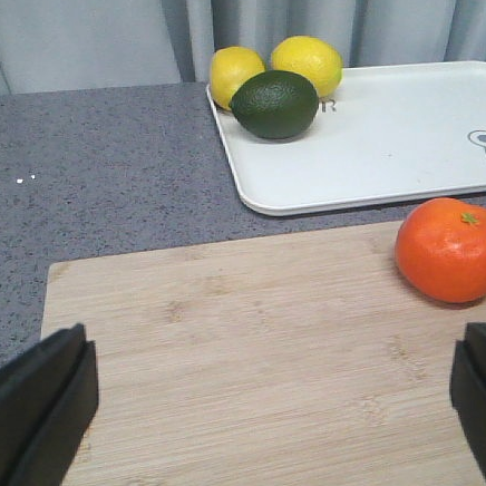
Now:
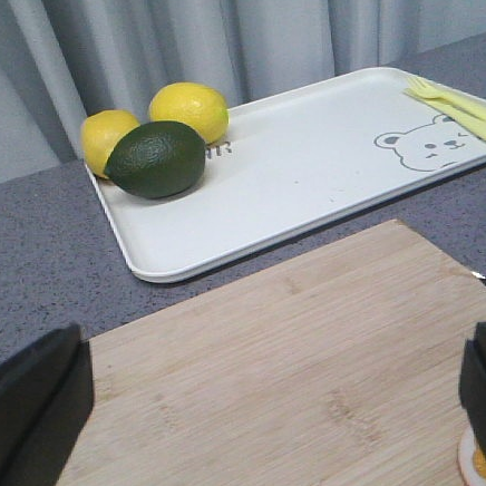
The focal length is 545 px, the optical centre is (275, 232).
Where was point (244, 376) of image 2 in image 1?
[326, 306]
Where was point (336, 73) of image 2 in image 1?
[445, 57]
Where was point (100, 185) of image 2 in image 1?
[218, 113]
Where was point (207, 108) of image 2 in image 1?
[326, 66]
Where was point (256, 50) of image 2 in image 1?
[378, 18]
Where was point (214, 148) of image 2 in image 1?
[320, 104]
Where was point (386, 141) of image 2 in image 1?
[479, 137]
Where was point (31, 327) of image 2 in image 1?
[154, 221]
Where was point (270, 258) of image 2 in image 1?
[356, 217]
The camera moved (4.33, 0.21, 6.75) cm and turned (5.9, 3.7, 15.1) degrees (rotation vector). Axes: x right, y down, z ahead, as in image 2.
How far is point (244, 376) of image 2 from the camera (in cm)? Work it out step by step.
Same point in image 1: (326, 306)
Lens distortion: small
Without the rotation = (326, 306) rotated by (-5.9, -3.7, -15.1) degrees = (317, 351)
Parallax in x = 317 - 244 = 73 px
Pixels from centre = 317 - 275 = 42 px
Depth = (focal length * move right - pixels from centre * move ahead) / parallax = (545 * 4.33 - 42 * 6.75) / 73 = (2359.85 - 283.5) / 73 = 2076.35 / 73 = 28.4 cm
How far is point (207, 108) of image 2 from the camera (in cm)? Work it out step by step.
Same point in image 1: (326, 66)
Lens distortion: small
Without the rotation = (326, 66) rotated by (-5.9, -3.7, -15.1) degrees = (254, 123)
Parallax in x = 254 - 207 = 47 px
Pixels from centre = 254 - 275 = -21 px
Depth = (focal length * move right - pixels from centre * move ahead) / parallax = (545 * 4.33 - (-21) * 6.75) / 47 = (2359.85 - (-141.75)) / 47 = 2501.6 / 47 = 53.2 cm
